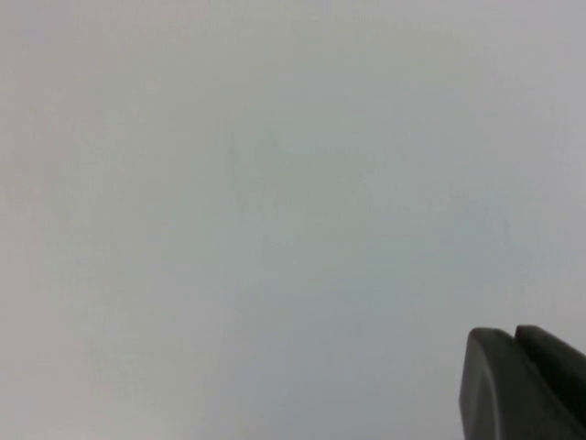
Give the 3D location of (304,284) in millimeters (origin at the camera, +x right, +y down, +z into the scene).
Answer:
(9, 55, 520)

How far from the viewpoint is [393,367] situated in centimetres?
53.4

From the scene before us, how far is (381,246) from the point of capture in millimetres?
511

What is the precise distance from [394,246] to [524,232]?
0.118m

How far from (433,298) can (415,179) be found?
0.113 meters

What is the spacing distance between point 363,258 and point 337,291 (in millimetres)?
40

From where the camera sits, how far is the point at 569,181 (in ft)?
1.654

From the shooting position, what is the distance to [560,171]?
19.77 inches

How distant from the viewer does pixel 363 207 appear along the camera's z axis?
506 mm

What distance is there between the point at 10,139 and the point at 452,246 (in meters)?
0.405

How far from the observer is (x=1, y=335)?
1.729 feet

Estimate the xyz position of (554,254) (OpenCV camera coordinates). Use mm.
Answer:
(238, 26, 516)

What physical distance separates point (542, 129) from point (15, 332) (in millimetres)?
516

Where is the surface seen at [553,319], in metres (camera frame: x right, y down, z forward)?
(0.243, 0.088, 0.528)

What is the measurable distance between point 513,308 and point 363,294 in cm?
14.0

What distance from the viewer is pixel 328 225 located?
0.509 meters

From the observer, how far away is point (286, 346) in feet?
1.744

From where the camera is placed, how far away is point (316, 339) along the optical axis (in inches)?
20.86
